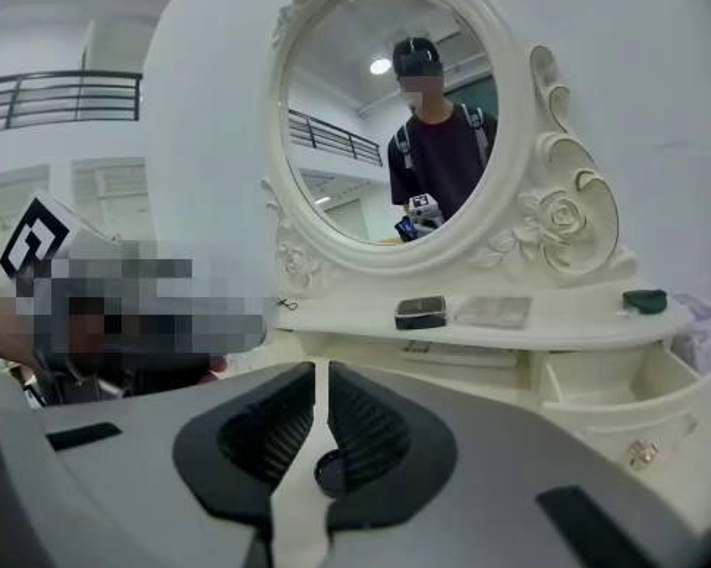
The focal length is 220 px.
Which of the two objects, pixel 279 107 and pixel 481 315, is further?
pixel 279 107

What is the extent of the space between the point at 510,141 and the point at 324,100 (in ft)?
16.479

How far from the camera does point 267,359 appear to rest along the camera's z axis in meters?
0.362

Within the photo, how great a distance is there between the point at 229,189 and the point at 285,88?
37.5 centimetres

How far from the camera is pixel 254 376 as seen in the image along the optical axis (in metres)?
0.089

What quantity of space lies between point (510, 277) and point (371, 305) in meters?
0.235

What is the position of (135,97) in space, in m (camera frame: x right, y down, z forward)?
(-2.601, -2.248, 1.297)

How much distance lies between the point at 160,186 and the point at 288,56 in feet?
4.872

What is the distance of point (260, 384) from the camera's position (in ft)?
0.270

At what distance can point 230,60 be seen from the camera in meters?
0.447

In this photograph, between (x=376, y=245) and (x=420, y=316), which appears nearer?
(x=420, y=316)

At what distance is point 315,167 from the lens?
12.393 feet

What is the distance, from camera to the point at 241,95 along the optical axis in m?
0.471

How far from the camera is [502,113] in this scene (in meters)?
0.234

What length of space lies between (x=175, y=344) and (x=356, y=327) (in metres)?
0.259

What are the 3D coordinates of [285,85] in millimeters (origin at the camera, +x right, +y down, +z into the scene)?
(-159, -499, 409)

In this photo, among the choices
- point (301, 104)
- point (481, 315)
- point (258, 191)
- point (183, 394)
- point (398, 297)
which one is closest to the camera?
point (183, 394)

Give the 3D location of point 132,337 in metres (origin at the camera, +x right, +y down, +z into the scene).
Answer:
(-0.125, 0.036, 0.088)

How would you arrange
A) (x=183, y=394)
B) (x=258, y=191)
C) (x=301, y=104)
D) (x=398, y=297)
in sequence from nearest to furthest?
1. (x=183, y=394)
2. (x=398, y=297)
3. (x=258, y=191)
4. (x=301, y=104)

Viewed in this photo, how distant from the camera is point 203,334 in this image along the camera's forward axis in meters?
0.113

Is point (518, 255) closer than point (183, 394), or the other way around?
point (183, 394)

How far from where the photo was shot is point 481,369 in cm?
31.0

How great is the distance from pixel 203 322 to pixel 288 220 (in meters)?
0.426
